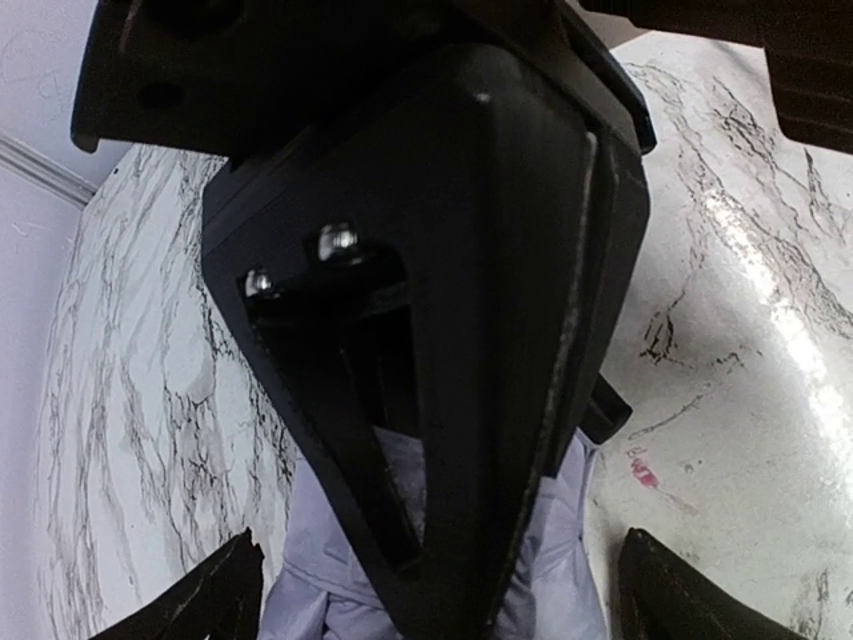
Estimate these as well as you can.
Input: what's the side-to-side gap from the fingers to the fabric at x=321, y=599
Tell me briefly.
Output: Probably 2.1 cm left.
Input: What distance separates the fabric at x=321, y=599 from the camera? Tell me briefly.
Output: Approximately 6.8 cm.
